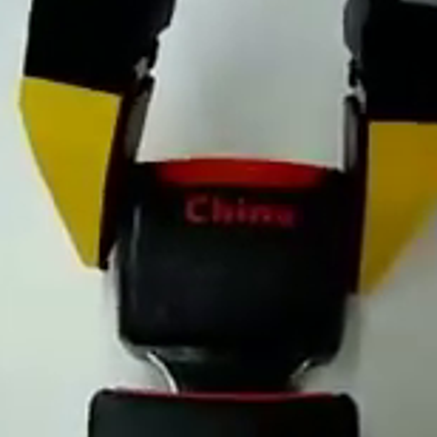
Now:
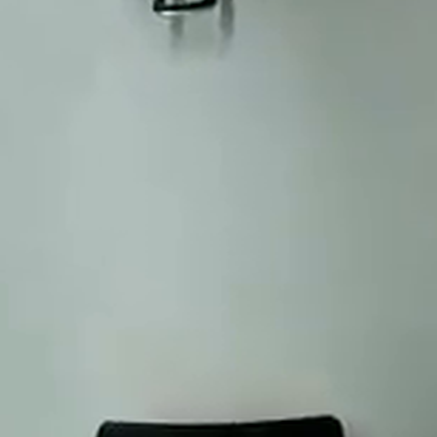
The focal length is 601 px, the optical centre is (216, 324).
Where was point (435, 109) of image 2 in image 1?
hidden
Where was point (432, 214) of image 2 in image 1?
hidden
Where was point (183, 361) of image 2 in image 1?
out of view
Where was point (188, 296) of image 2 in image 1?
out of view
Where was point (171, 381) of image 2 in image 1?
out of view
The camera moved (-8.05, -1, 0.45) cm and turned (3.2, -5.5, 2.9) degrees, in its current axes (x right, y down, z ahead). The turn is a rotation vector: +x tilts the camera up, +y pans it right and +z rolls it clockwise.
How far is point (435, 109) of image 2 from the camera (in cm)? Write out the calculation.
In image 1: hidden, so can't triangulate
Depth ≈ 17.0 cm
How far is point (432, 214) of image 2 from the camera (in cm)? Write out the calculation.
In image 1: hidden, so can't triangulate
Depth ≈ 15.9 cm
